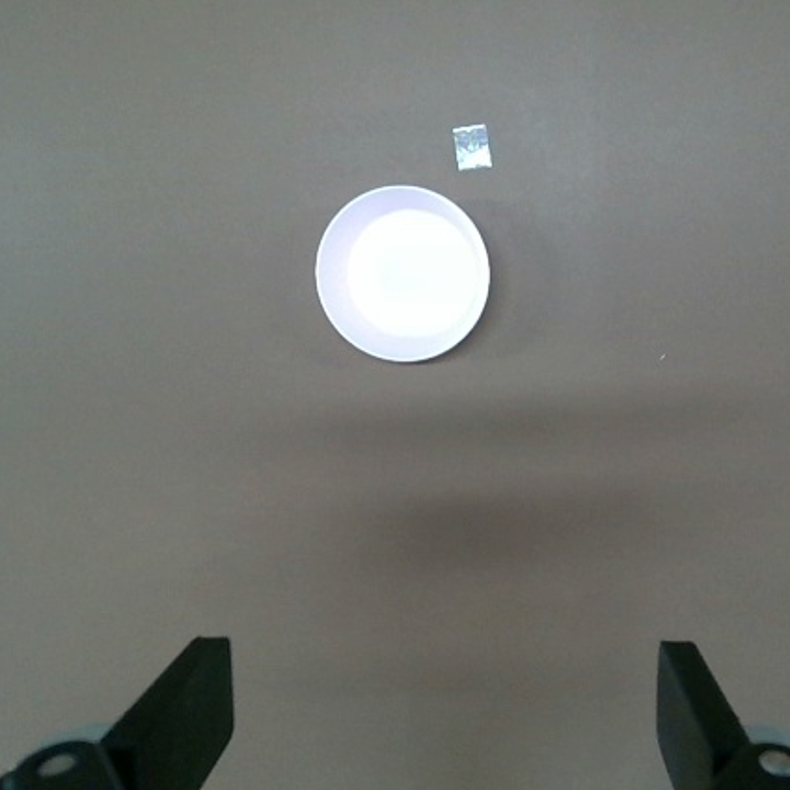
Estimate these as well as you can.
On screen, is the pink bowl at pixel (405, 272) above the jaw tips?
yes

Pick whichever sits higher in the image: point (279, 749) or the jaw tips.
the jaw tips

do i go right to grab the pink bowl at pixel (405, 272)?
no

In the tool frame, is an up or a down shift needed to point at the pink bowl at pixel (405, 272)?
up

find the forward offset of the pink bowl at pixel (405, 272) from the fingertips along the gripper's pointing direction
approximately 38.3 centimeters

